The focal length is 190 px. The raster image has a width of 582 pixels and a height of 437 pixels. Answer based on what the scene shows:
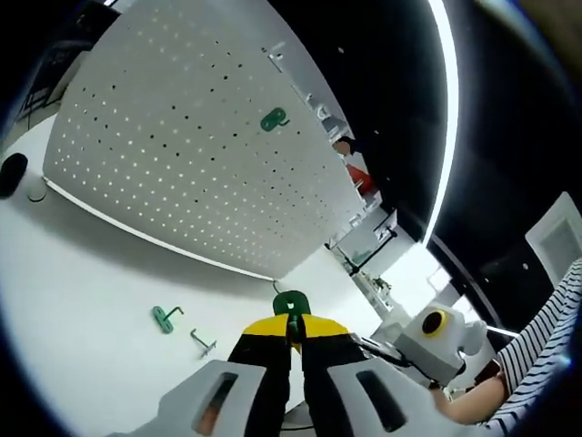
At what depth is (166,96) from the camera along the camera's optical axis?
171mm

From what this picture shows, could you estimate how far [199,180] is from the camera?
0.284 metres

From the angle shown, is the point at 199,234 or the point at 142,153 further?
the point at 199,234

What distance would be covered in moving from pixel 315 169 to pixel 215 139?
0.205m

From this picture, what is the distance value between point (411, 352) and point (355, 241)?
5.115 metres

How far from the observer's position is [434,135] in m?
1.939

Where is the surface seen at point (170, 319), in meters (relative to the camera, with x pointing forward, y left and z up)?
(0.231, 0.191, -0.148)

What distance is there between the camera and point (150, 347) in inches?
6.49

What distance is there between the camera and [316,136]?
32.6 cm

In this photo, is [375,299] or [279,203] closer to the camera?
[279,203]

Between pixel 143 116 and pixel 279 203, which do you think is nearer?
pixel 143 116

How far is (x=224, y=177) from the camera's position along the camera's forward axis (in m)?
0.302

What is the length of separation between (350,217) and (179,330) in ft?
1.684

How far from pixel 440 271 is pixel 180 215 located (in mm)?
5598

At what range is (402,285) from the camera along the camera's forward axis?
4230 mm

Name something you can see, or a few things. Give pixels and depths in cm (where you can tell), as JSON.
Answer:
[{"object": "striped sleeve", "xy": [536, 363]}, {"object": "white table", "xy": [82, 291]}, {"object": "white perforated mounting plate", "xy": [173, 165], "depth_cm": 24.3}, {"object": "hook assembly", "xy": [291, 304]}, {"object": "bare metal hook", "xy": [197, 339], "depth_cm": 24.1}]

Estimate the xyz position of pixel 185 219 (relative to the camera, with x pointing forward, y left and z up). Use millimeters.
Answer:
(317, 196, 8)

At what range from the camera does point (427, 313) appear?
0.452ft
